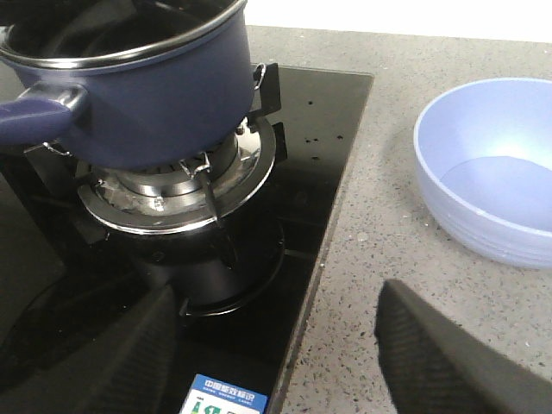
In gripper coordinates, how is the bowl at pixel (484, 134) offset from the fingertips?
right by 0.161 m, then up by 0.002 m, then forward by 0.224 m
